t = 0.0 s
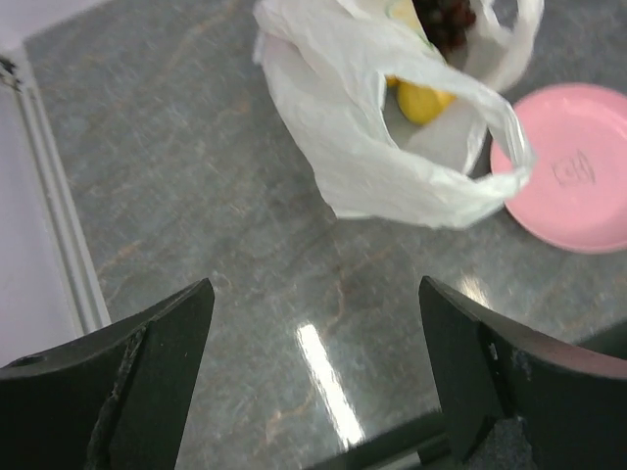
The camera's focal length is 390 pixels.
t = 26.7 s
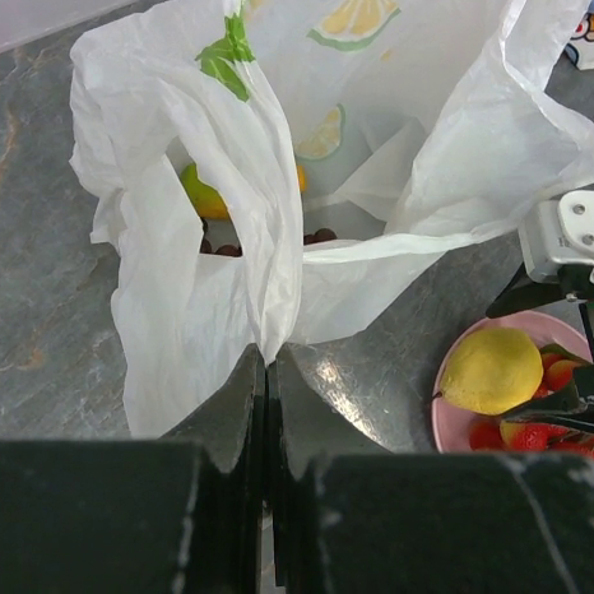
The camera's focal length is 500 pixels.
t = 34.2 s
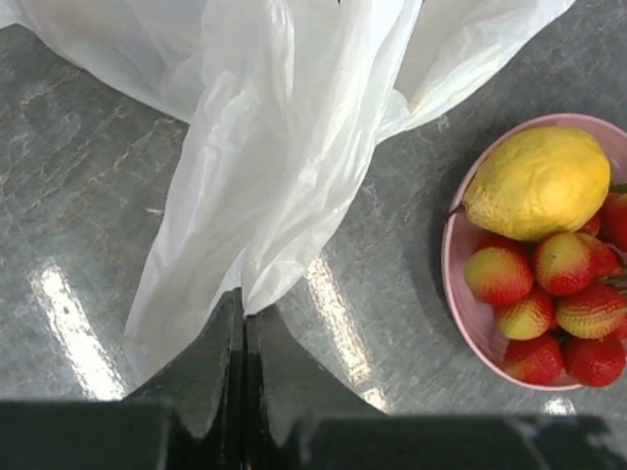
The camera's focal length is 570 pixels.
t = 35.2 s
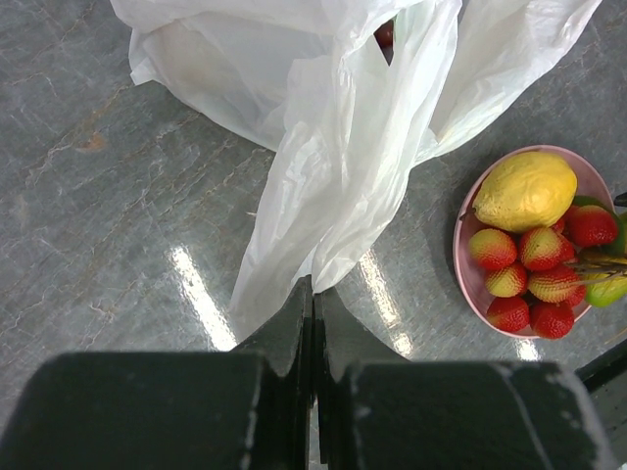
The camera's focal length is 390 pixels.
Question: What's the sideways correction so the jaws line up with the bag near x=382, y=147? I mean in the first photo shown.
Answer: Right: 4.3cm.

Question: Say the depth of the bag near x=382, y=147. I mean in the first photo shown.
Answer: Approx. 25.0cm.

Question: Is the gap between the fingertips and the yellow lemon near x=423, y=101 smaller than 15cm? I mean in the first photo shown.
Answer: No.

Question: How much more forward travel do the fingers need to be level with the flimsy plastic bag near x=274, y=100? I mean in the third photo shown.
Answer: Approx. 3.9cm.

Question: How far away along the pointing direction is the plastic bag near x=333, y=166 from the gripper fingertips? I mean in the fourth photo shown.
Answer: Approx. 3.3cm.

